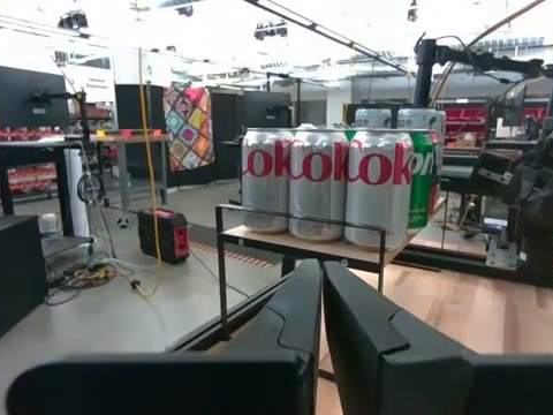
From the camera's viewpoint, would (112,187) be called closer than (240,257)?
No

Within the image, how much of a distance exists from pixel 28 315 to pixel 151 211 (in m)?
1.17

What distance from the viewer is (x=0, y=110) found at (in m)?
2.52

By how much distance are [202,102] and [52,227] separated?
318.9 cm

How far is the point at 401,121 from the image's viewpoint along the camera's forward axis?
56.2 cm

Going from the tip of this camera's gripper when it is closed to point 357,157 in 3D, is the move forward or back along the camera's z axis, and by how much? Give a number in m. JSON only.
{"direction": "forward", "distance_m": 0.260}

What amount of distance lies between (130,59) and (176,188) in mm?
1885

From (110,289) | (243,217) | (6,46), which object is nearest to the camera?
(243,217)

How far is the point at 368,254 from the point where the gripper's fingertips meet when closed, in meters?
0.27

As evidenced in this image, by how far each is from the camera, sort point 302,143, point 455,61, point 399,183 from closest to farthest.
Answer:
point 399,183 < point 302,143 < point 455,61

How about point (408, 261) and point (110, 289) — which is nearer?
point (408, 261)

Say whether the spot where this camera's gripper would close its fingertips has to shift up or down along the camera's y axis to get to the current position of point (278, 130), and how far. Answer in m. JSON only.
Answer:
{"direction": "up", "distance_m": 0.109}

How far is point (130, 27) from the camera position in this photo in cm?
485.8

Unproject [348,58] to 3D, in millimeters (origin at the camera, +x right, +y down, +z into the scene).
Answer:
(967, -1997, 4971)

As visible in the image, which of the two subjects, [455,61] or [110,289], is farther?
[110,289]

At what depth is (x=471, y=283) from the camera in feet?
2.15

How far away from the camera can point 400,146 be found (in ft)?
1.16

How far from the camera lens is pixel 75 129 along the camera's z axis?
3.15 meters

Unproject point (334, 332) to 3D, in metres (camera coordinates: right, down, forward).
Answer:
(0.014, 0.030, 0.088)

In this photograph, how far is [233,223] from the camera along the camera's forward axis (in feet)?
1.50

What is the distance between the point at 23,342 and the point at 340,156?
222.0 cm

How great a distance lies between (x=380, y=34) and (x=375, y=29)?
9.4cm

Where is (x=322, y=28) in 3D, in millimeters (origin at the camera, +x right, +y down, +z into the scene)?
(562, -2199, 4566)

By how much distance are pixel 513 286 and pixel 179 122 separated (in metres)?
5.55

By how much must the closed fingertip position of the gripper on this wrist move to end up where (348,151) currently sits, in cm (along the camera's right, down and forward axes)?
(6.1, -7.8, 27.5)

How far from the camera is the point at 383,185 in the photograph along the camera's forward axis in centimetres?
35.8

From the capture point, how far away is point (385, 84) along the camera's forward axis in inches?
197.06
